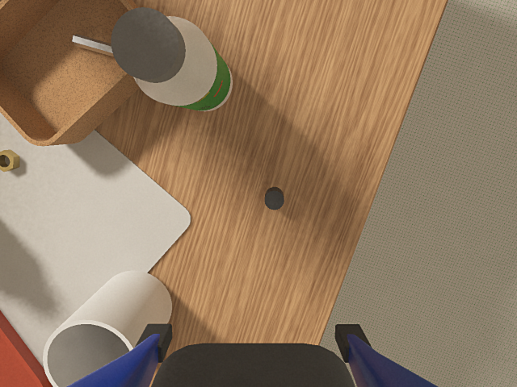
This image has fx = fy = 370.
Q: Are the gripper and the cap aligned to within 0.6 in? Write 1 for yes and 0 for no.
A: 0
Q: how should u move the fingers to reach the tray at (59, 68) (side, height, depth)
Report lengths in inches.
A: left by 6.2 in, up by 5.1 in, forward by 6.8 in
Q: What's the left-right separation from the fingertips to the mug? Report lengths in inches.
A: left by 3.9 in
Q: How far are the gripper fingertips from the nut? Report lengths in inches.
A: approximately 10.6 in
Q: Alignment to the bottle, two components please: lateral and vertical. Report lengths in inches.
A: left by 1.4 in, up by 4.4 in
